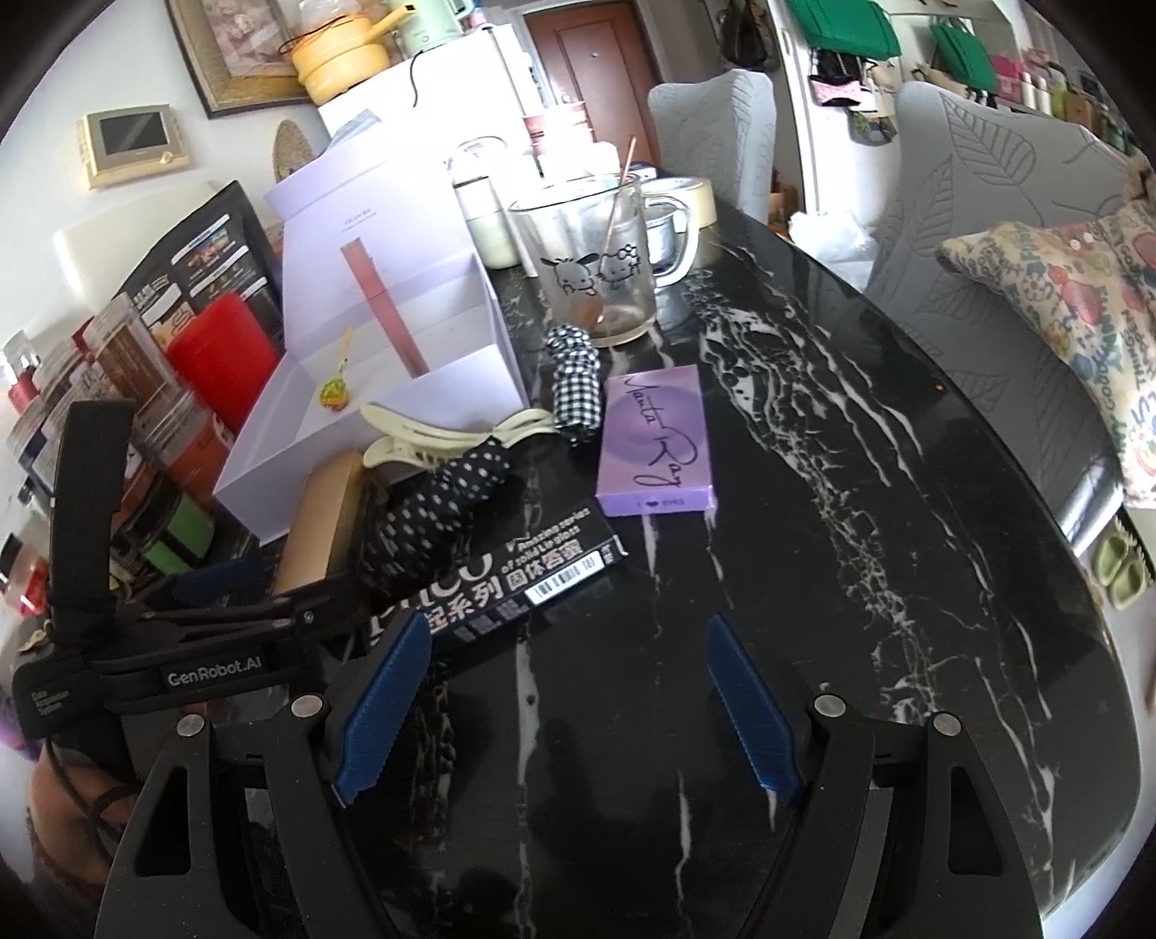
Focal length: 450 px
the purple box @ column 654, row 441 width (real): 5.0 centimeters.
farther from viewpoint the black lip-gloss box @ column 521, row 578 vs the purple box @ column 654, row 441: The purple box.
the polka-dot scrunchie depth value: 20.8 centimeters.
